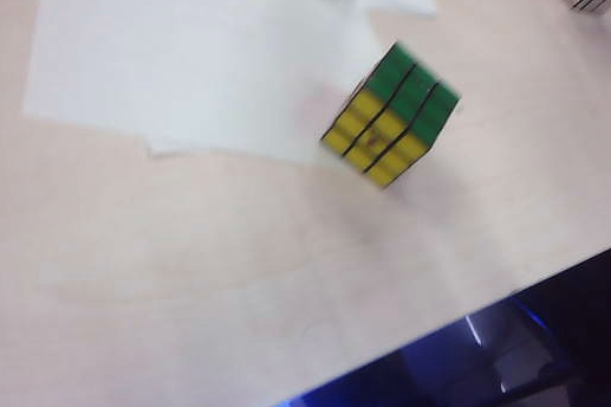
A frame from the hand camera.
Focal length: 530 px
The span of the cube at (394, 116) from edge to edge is 7.9 centimeters.
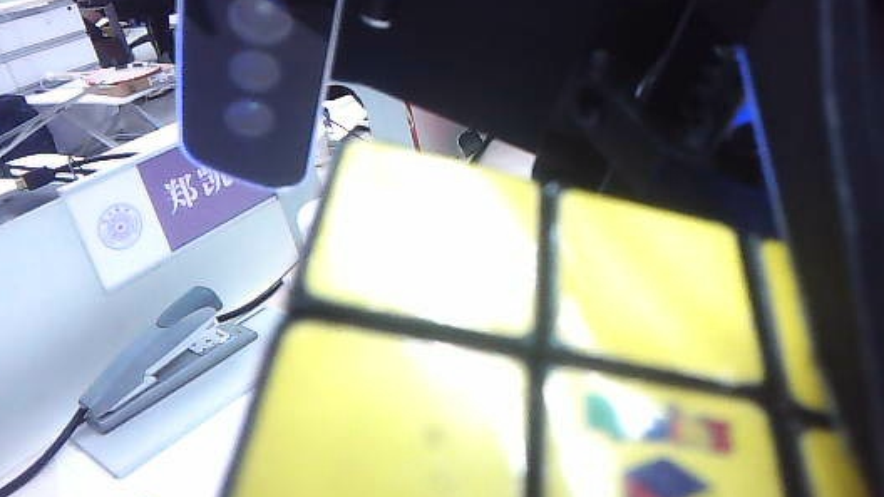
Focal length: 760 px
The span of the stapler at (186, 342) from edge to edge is 4.9 centimeters.
